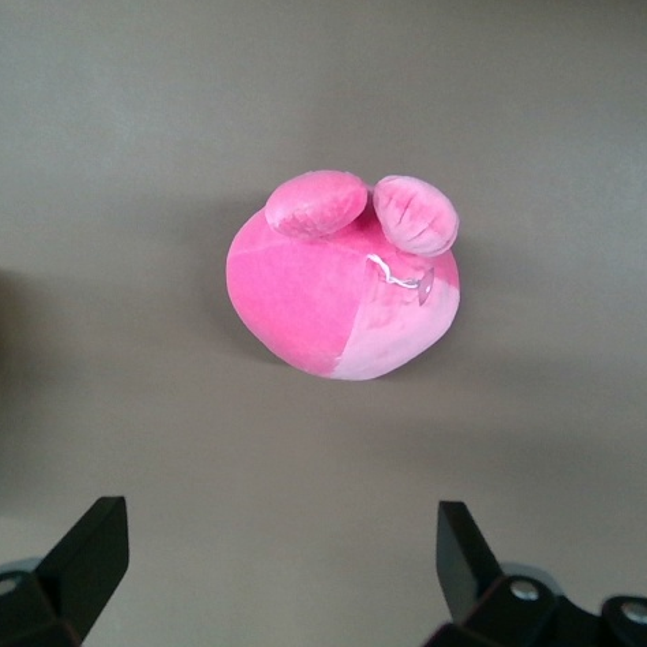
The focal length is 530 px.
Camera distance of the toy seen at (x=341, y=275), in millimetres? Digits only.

348

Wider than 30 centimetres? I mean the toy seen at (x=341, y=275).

No.

